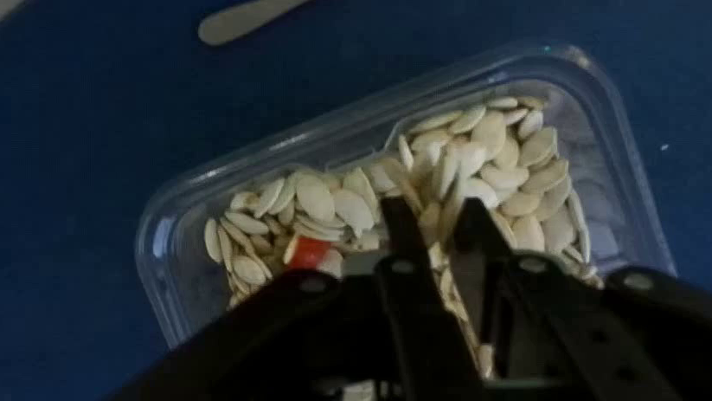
Range to the point at <49, 140>?
Options: 0.31 m | 0.18 m | 0.55 m | 0.10 m

0.31 m

Answer this for the image: the point at <330, 50> closer to the camera than the point at <441, 306>?
Options: No | Yes

No

The point at <584, 111> and the point at <575, 193>: how much farther off is the second one?
Options: 0.11 m | 0.07 m | 0.02 m | 0.04 m

0.04 m

Estimate how far from the lens the point at <246, 126> is.
Options: 0.18 m | 0.30 m | 0.80 m | 0.49 m

0.30 m

